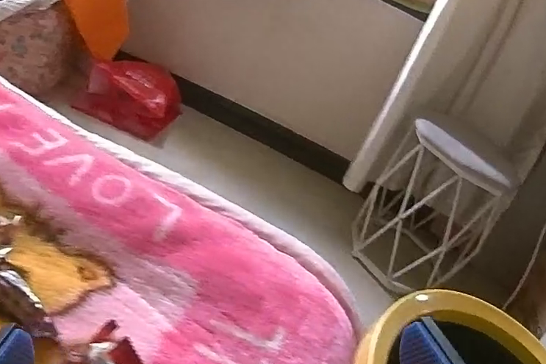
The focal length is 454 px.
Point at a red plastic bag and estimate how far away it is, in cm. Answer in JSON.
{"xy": [130, 92], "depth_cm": 140.5}
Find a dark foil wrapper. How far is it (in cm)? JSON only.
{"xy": [8, 290], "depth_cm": 24.4}
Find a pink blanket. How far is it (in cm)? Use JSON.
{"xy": [182, 327], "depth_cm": 29.0}
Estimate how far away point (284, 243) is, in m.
0.392
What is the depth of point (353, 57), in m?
1.343
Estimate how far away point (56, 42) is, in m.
1.310
